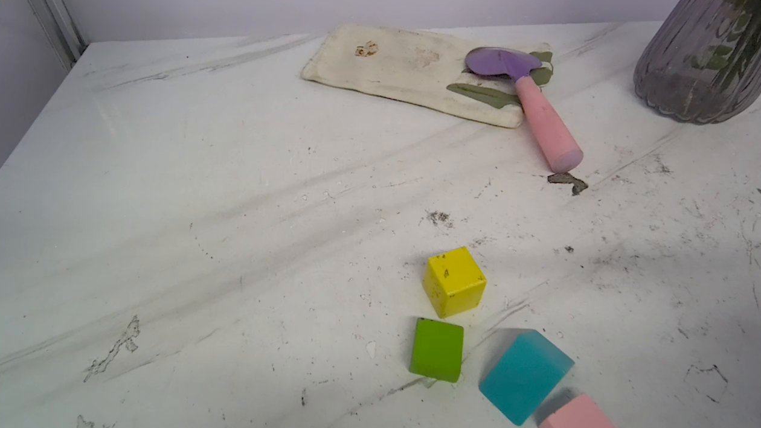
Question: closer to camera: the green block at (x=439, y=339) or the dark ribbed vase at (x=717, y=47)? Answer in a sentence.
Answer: Between the green block at (x=439, y=339) and the dark ribbed vase at (x=717, y=47), the one more in the foreground is the green block.

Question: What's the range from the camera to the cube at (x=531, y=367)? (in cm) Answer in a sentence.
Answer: Measured from the camera, the cube at (x=531, y=367) is 23.4 cm away.

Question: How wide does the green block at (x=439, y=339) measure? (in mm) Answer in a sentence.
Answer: The width across the green block at (x=439, y=339) works out to 29 mm.

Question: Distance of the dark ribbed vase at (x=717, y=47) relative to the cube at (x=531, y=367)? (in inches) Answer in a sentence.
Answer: In the real scene, the cube at (x=531, y=367) and the dark ribbed vase at (x=717, y=47) are separated by 13.9 in, point to point.

